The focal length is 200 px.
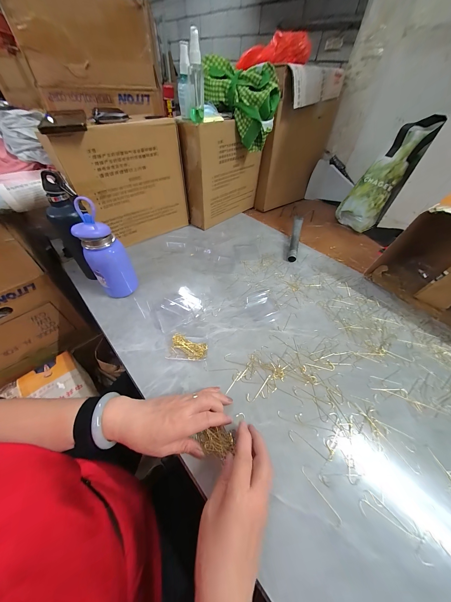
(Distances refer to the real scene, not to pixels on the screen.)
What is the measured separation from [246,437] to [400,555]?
21.5 cm

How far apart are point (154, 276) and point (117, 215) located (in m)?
0.20

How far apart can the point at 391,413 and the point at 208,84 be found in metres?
0.85

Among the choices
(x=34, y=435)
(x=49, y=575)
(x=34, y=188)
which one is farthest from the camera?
(x=34, y=188)

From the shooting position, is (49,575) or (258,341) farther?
(258,341)

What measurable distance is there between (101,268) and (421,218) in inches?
25.98

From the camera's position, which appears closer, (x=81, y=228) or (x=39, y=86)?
(x=81, y=228)

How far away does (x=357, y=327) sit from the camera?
0.43 meters

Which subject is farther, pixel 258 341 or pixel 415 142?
pixel 415 142

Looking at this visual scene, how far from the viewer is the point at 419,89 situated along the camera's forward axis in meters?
0.58

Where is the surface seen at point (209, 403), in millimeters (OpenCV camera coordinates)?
(-22, 145, 276)

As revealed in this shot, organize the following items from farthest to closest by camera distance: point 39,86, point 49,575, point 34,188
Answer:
point 39,86, point 34,188, point 49,575

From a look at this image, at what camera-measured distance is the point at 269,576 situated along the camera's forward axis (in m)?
0.21

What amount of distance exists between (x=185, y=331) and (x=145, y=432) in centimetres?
18.6

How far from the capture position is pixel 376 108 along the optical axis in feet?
2.19

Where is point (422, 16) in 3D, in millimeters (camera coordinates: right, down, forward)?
(534, -770, 530)

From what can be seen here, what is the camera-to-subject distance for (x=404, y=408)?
32.9cm

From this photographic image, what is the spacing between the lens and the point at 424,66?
0.56m

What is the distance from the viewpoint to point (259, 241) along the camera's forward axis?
651 millimetres

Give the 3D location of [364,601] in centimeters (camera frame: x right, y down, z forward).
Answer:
(14.6, 31.3, 20.4)

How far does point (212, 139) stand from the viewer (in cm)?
51.4

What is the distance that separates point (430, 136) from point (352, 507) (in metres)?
0.88

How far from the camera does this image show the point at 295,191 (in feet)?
2.83
